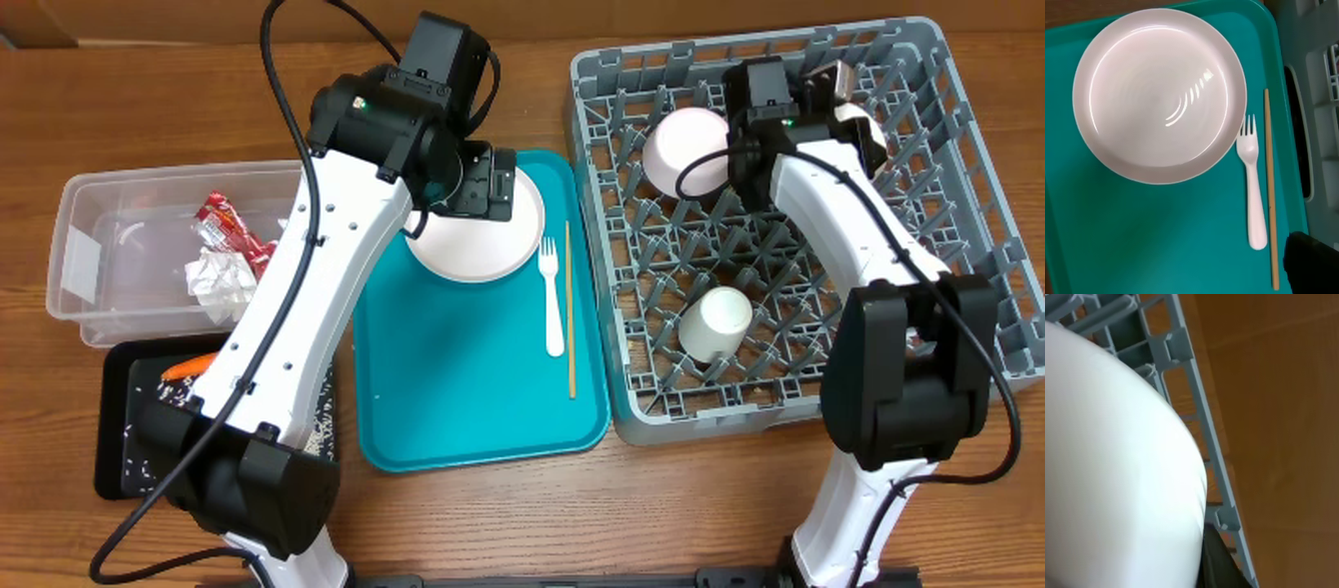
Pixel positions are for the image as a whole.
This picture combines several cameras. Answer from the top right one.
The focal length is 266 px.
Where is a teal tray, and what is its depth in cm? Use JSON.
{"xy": [1061, 238], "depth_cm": 31.2}
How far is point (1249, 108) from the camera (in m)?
0.304
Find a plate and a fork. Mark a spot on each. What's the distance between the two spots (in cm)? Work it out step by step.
Plate: at (1160, 94), depth ≈ 29.7 cm
Fork: at (1254, 188), depth ≈ 30.2 cm
Offset across the image ≈ 15.0 cm
Depth offset = 30.2 − 29.7 = 0.5 cm
Total distance = √(offset across the image² + depth offset²) = √(15.0² + 0.5²) = 15.0 cm
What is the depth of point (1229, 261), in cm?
31.7
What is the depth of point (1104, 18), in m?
0.288
